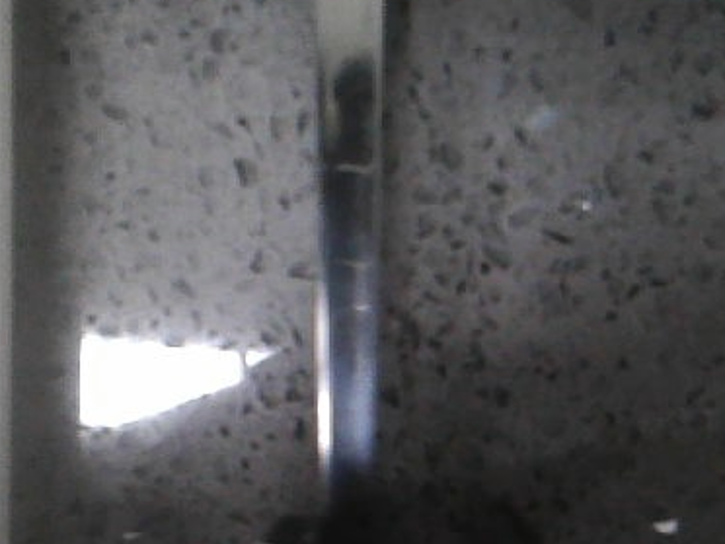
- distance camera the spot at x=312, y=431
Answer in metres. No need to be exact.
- 0.12 m
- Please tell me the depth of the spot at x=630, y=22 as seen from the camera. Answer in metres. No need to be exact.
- 0.12 m
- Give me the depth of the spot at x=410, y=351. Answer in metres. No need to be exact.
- 0.12 m
